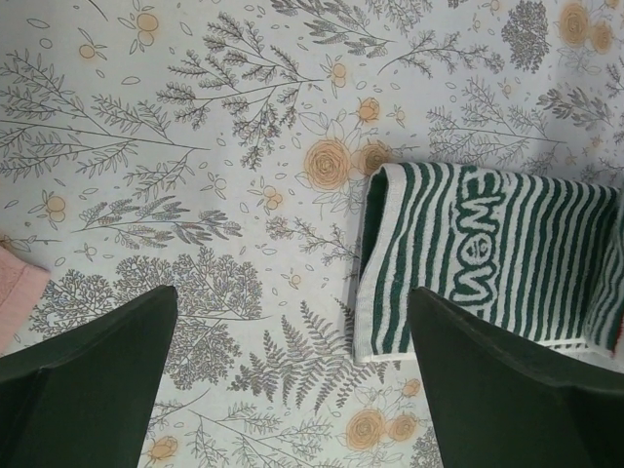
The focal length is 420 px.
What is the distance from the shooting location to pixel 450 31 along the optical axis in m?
0.36

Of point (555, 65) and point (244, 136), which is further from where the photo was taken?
point (555, 65)

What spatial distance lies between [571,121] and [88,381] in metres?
0.48

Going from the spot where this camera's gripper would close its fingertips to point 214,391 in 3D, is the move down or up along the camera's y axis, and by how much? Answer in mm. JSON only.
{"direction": "down", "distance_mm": 100}

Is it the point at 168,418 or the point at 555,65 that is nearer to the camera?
the point at 168,418

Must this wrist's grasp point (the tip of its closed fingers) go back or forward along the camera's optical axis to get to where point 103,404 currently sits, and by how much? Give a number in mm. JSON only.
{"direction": "back", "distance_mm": 56}

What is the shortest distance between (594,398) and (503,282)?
37.9 centimetres

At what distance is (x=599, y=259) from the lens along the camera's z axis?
0.46m

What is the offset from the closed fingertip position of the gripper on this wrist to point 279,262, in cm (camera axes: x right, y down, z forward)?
(-1.8, 0.1, 17.5)

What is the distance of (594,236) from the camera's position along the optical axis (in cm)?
44.5

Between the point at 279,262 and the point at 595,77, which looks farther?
the point at 595,77

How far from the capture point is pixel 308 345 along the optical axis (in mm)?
344

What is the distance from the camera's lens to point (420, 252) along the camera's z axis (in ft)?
1.19

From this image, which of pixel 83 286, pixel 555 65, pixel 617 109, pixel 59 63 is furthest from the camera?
pixel 617 109

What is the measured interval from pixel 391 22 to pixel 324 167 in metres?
0.13

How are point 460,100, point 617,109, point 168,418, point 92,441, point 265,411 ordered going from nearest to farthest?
point 92,441, point 168,418, point 265,411, point 460,100, point 617,109

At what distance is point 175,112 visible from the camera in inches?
11.07

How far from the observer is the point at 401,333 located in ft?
1.20

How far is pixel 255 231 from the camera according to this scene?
1.027ft

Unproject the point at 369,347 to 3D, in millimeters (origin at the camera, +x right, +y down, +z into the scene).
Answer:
(48, 96, 356)

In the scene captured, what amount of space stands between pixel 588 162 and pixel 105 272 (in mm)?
467

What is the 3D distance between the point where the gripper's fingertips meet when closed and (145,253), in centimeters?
17.4

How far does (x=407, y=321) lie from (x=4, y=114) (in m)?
0.33

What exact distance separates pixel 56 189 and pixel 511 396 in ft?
0.90

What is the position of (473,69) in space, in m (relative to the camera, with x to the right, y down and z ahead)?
(0.141, -0.144, 0.370)

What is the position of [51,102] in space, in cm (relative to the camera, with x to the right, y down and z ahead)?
(-16.1, -8.1, 25.2)

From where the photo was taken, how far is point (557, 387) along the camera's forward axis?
6.5cm
